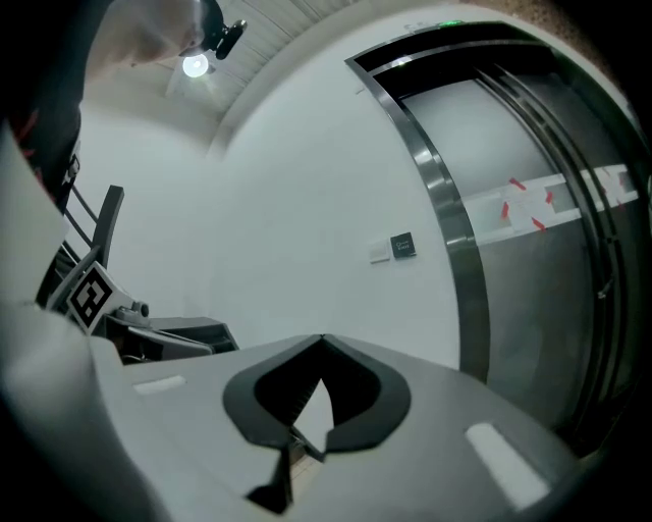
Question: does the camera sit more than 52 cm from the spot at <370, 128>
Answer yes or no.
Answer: Yes

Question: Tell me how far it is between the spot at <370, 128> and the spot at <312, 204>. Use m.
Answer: About 0.560 m

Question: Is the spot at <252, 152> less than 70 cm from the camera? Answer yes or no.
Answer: No

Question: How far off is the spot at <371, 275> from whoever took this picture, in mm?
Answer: About 641 mm

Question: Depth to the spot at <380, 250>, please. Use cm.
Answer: About 62.9 cm

